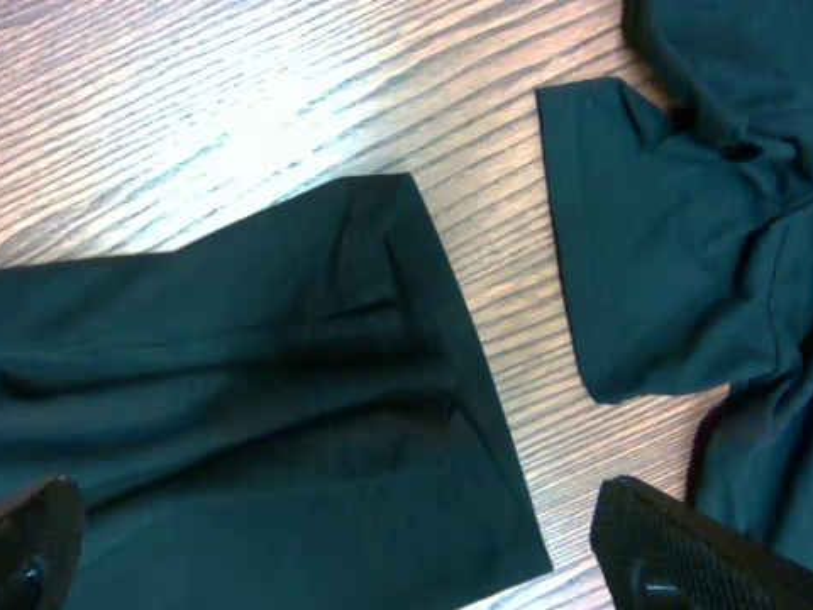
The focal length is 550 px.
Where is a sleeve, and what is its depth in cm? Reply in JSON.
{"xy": [664, 205], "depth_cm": 26.5}
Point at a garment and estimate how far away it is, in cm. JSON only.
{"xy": [717, 197], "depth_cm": 26.5}
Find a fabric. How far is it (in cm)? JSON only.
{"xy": [243, 375], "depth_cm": 27.2}
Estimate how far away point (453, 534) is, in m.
0.29
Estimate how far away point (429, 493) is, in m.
0.28
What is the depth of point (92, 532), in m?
0.28
